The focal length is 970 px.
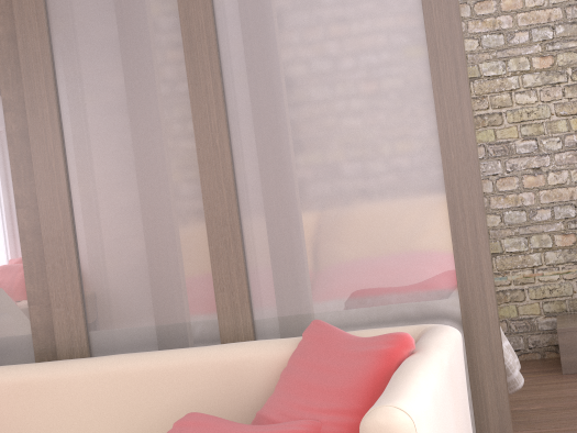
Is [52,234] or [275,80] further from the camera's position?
[52,234]

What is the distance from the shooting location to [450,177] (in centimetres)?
265

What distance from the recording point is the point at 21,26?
301cm

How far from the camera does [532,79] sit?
5.30m

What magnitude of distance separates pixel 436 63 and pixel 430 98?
10cm

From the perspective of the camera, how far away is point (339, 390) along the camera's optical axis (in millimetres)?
2165

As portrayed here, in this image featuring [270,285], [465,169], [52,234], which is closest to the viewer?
[465,169]

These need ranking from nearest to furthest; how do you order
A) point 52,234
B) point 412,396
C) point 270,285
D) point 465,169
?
point 412,396 → point 465,169 → point 270,285 → point 52,234

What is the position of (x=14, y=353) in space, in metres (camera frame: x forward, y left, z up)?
(3.15, 0.84, -0.42)

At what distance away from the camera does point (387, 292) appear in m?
2.73

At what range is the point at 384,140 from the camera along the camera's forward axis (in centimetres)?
270

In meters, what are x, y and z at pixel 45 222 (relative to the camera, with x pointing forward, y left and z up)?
(3.03, 0.72, -0.02)

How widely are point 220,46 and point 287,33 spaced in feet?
0.66

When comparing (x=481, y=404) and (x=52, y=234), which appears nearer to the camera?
(x=481, y=404)

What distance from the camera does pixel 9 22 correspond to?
307 cm

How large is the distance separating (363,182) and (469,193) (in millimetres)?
302

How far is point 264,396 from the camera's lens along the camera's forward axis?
8.44 ft

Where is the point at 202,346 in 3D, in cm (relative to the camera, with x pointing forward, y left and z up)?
(267, 23, -35)

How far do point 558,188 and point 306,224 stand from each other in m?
2.92

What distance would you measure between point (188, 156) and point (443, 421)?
1.25 meters

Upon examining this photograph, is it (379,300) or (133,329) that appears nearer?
(379,300)

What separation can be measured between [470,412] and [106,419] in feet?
3.24

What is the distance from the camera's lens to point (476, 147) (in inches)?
103
